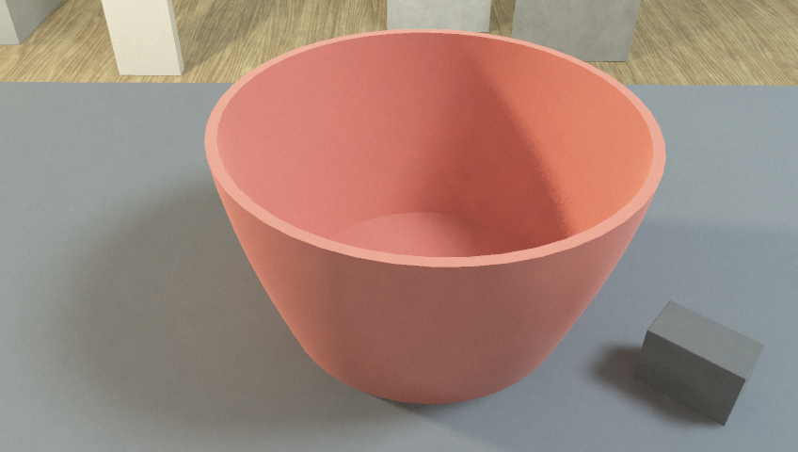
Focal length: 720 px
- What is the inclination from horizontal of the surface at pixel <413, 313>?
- 79°.
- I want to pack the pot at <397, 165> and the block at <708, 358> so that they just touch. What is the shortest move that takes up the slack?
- 3 cm.
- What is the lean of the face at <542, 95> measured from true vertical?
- 10°.
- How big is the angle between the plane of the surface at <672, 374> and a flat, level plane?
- 90°.
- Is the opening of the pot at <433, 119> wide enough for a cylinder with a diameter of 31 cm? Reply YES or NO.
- NO.
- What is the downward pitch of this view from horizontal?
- 38°.
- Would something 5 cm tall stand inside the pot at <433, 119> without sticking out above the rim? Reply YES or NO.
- YES.
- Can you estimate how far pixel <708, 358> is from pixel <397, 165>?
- 19 cm.
